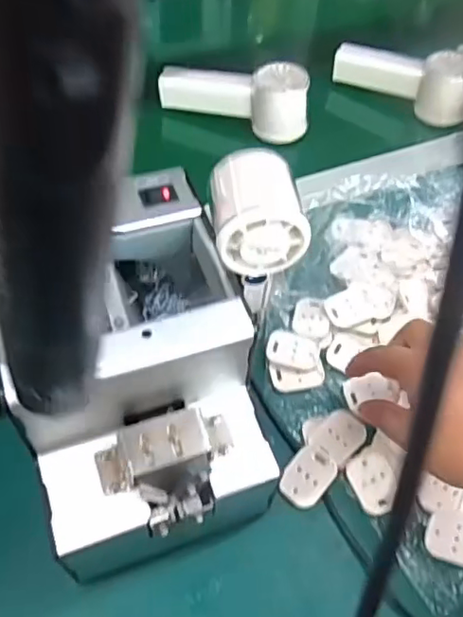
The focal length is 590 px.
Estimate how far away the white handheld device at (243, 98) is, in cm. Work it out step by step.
Edge pixels: (160, 104), (307, 104)
Actual span ≈ 14.6 cm
Span in the image = 307 - 160 = 147 px
Depth = focal length × actual span / span in the image = 590 × 14.6 / 147 = 58.6 cm
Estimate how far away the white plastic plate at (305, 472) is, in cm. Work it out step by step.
Edge pixels: (326, 451), (288, 501)
Actual span ≈ 4.3 cm
Span in the image = √((326 - 288)² + (501 - 451)²) = 63 px
Depth = focal length × actual span / span in the image = 590 × 4.3 / 63 = 40.3 cm
